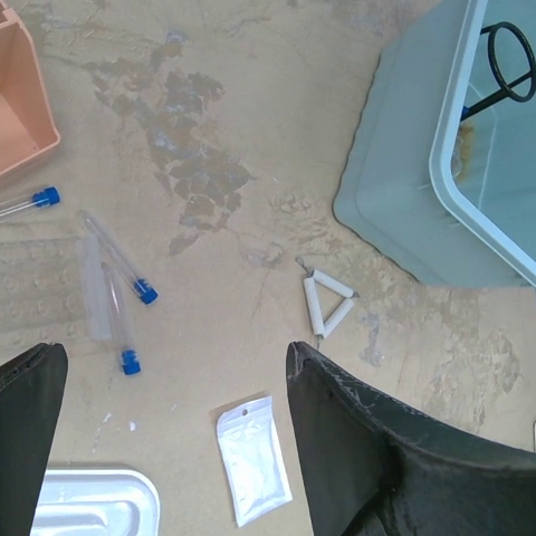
**Question:** Which side of the frame, right or left, is free of the pale teal plastic bin at pixel (486, 231)?
A. right B. left
**Answer:** B.

**Question:** If the wrist turned the camera away from the pale teal plastic bin at pixel (486, 231), would it be turning left or right?
A. right B. left
**Answer:** B.

